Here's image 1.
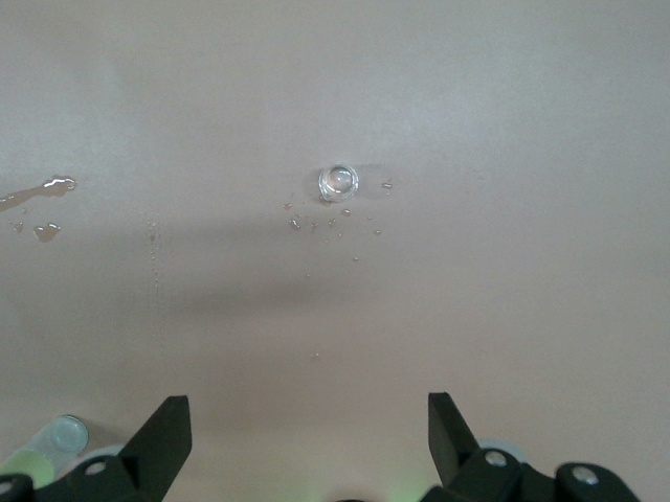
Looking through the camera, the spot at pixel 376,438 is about 26.5 inches away.
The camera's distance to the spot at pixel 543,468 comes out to 26.7 inches.
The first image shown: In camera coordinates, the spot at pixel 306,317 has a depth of 24.8 inches.
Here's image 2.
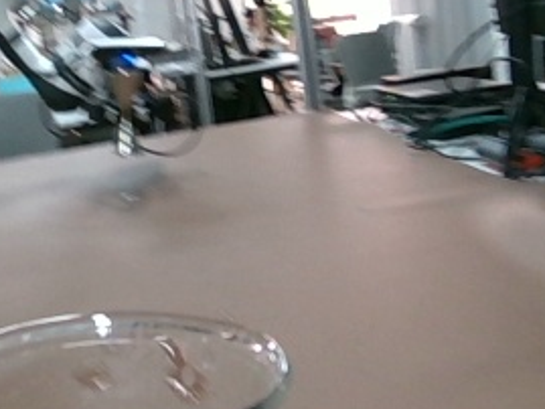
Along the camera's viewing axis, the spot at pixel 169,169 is 52.1 inches out.
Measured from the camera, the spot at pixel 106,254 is 32.8 inches away.
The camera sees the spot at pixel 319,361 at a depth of 20.2 inches.
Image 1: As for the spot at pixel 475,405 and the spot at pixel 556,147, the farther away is the spot at pixel 475,405.
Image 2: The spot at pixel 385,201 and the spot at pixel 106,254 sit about 12.4 inches from each other.
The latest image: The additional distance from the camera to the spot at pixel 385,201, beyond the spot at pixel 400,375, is 16.4 inches.
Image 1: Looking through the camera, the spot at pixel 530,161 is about 22.5 inches away.
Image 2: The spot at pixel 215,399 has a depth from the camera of 5.0 inches.
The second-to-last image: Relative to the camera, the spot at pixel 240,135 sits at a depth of 22.6 inches.
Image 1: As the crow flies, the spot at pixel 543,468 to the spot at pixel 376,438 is 11.4 inches.
